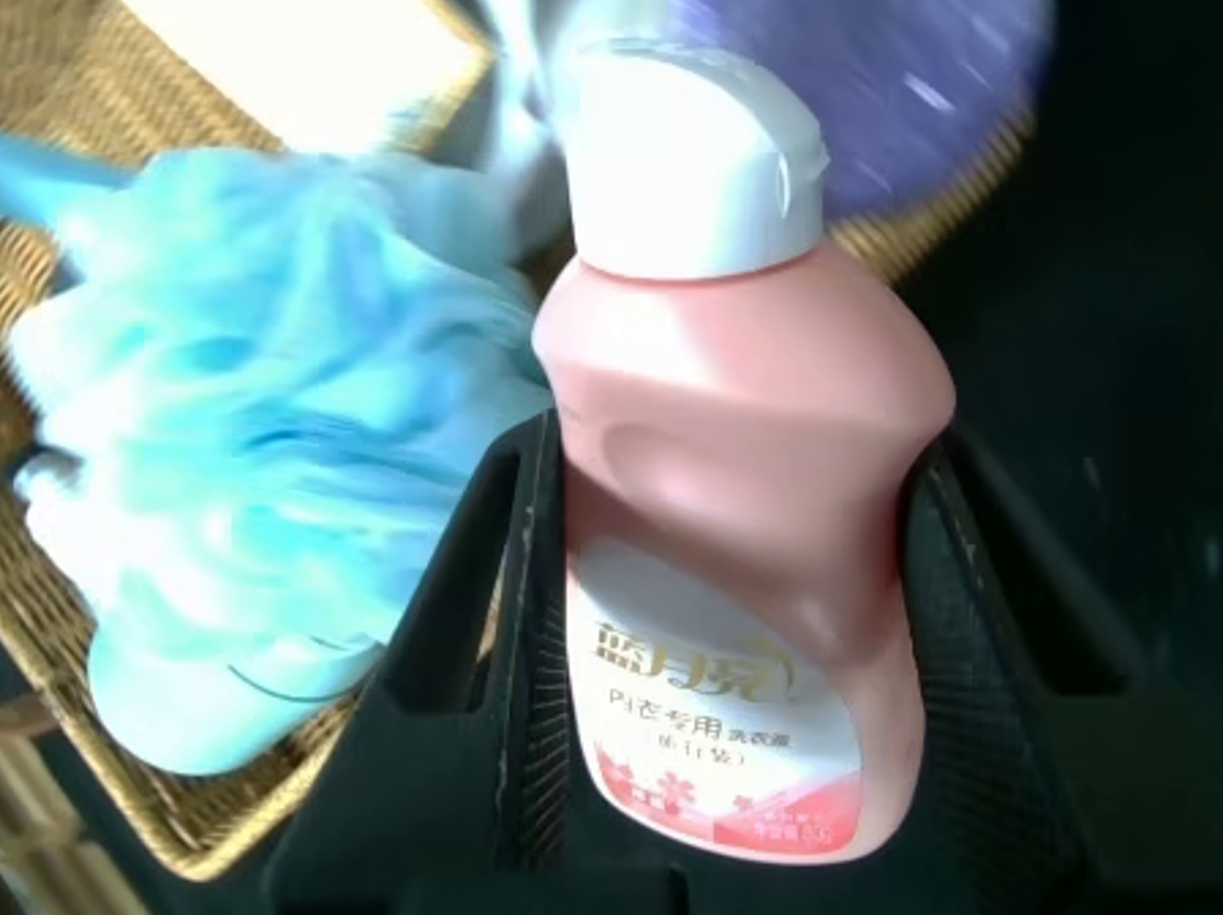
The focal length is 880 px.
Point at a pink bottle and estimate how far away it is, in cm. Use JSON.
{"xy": [750, 374], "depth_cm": 9.6}
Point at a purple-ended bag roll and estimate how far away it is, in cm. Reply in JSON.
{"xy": [905, 55], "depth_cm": 14.1}
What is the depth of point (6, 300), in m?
0.405
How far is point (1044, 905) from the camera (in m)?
0.070
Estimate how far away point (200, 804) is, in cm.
35.3
